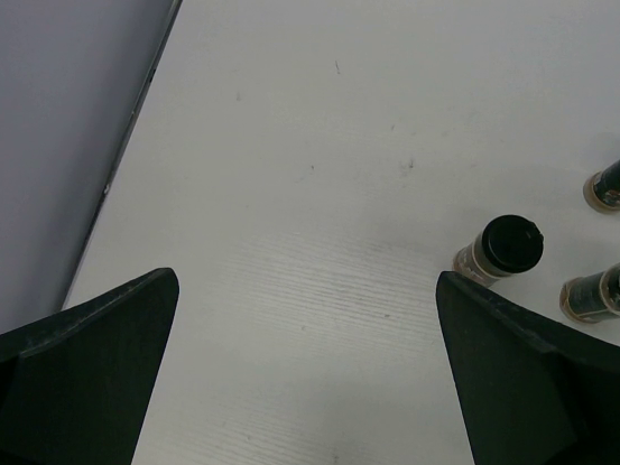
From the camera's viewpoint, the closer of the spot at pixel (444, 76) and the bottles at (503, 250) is the bottles at (503, 250).
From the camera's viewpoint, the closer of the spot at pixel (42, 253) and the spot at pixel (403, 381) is the spot at pixel (403, 381).
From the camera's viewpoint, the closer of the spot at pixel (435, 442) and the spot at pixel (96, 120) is the spot at pixel (435, 442).
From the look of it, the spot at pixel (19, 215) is sixteen inches from the camera.
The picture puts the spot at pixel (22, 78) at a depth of fifteen inches.
